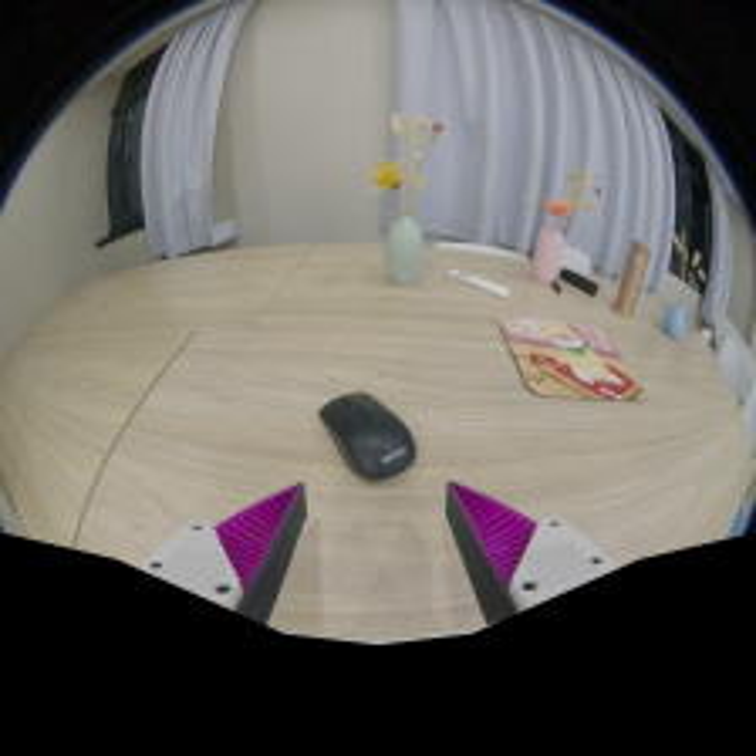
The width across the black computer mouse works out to six centimetres.
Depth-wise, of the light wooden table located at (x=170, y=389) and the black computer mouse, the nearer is the black computer mouse.
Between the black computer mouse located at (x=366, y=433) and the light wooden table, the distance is twenty-seven centimetres.
